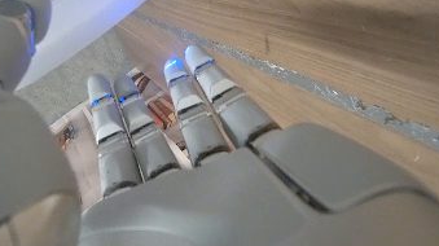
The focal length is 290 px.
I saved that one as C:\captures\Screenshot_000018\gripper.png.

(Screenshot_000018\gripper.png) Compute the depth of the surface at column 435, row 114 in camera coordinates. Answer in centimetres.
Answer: 24.7
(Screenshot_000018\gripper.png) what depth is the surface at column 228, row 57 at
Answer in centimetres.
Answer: 44.0
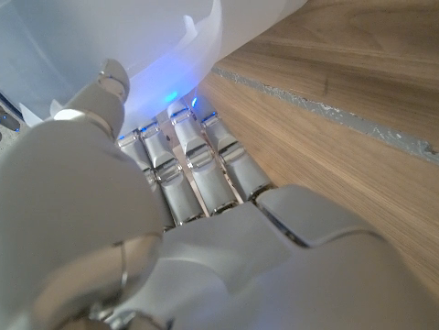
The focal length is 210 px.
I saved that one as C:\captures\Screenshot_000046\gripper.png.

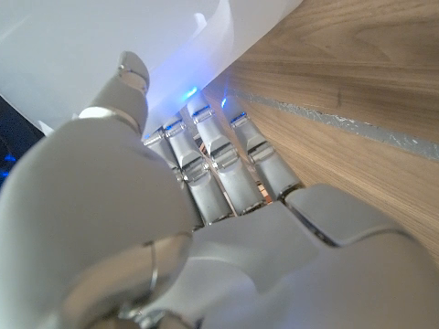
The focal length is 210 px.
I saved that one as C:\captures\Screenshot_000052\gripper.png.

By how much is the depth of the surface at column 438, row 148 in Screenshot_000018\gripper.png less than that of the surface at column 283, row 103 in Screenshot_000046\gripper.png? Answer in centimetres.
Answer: 10.0
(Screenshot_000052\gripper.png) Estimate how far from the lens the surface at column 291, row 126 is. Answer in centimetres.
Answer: 38.9
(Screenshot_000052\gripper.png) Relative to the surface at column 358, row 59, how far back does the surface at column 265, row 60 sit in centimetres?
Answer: 13.0
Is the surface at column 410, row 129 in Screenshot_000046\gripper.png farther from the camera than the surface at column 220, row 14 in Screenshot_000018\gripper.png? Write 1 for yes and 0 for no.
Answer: 0
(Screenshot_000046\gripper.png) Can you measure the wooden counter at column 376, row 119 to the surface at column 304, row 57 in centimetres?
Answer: 10.5
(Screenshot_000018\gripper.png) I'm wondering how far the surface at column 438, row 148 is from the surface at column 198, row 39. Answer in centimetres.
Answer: 33.2
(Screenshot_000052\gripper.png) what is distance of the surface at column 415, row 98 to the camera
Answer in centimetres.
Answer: 19.8
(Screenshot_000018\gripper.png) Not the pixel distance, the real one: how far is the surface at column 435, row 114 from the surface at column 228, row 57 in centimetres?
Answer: 25.3
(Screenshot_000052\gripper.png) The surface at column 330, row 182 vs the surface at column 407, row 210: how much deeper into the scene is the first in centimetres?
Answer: 10.8
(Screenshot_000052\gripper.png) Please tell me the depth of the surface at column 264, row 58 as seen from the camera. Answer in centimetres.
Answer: 35.1
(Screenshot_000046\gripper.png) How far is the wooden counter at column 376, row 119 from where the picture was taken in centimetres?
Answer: 24.8
